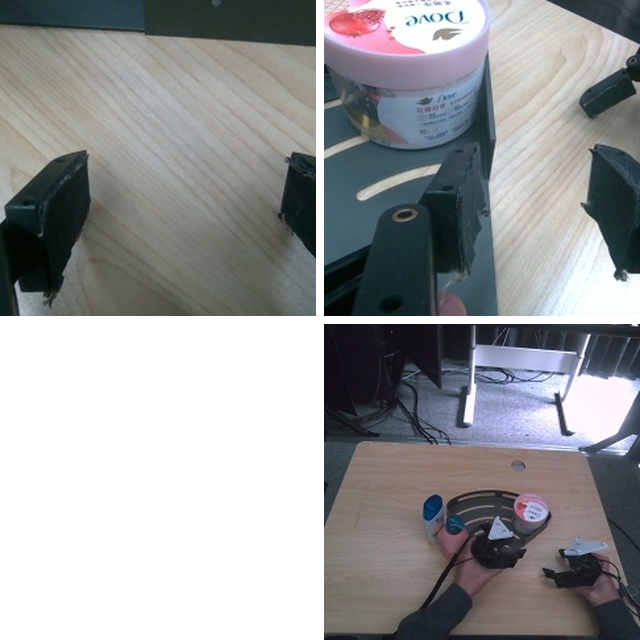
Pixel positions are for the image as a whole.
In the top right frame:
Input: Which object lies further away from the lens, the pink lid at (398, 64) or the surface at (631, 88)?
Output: surface at (631, 88)
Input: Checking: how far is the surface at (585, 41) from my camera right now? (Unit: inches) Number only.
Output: 11.9
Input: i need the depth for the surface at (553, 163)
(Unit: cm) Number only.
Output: 19.6
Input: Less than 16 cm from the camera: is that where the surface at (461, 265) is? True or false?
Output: True.
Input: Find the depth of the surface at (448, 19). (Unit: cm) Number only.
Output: 15.9
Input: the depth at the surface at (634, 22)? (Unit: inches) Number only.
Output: 39.0
